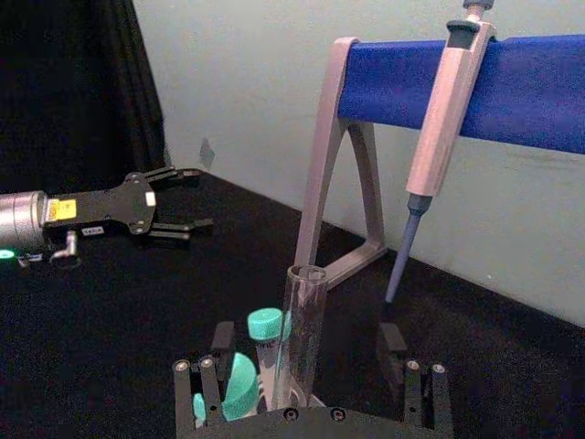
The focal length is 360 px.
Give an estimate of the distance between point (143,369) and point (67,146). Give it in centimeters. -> Around 71.9 centimeters, point to point.
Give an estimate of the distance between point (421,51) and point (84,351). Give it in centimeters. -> Around 41.4 centimeters, point to point.
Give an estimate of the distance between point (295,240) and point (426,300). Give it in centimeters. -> Around 20.9 centimeters, point to point.
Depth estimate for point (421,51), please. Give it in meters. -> About 0.283 meters.
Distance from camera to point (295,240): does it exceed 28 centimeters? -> Yes.
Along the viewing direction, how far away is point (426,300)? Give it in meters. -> 0.408 meters or so.
